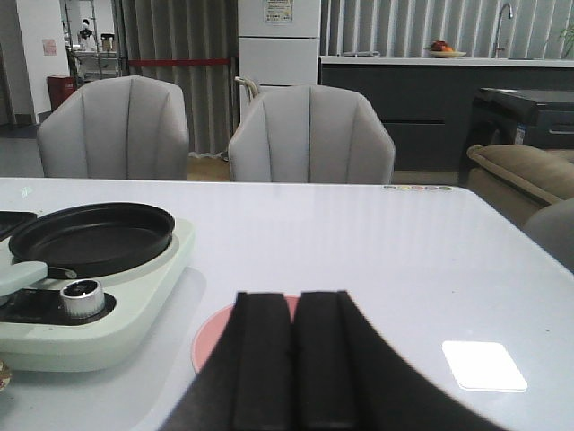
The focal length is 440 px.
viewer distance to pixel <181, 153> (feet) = 4.4
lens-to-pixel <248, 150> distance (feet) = 4.2
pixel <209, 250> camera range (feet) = 2.1
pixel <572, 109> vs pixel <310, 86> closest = pixel <310, 86>
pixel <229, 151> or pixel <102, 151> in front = pixel <229, 151>
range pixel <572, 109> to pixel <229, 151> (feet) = 4.2
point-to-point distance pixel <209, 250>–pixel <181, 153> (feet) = 2.6
